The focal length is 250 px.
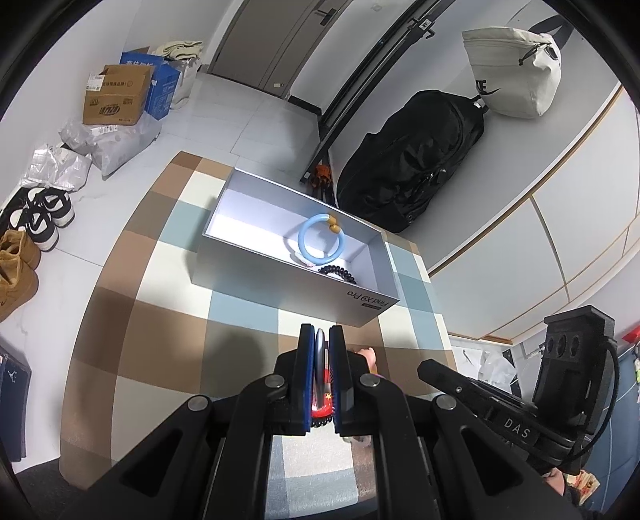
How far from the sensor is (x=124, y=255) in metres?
0.164

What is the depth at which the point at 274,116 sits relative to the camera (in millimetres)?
1573

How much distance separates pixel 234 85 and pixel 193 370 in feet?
7.875

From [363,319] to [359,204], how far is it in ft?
1.373

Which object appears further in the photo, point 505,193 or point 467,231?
point 467,231

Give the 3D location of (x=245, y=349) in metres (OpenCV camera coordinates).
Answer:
(-0.060, 0.062, 0.186)

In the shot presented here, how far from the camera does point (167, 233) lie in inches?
7.91

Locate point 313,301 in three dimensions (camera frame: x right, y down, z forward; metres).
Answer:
(-0.005, 0.026, 0.218)

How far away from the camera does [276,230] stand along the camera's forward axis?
0.895ft

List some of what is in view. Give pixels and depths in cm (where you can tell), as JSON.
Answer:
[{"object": "grey open box", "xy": [280, 276], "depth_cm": 18.7}, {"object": "black bead bracelet", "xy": [339, 272]}, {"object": "black bag", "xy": [408, 172], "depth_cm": 49.3}, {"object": "light blue ring", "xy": [321, 240]}]

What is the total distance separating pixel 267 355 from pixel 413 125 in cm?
56.5

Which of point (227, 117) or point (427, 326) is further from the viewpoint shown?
point (227, 117)

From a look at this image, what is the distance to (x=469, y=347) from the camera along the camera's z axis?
1.132 m

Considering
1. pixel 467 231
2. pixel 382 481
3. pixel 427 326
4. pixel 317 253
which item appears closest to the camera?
pixel 382 481

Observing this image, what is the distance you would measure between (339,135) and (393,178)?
1.036 meters

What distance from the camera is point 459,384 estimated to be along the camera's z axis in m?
0.147

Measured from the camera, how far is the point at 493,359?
3.748ft

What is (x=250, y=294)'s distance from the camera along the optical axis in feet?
0.677
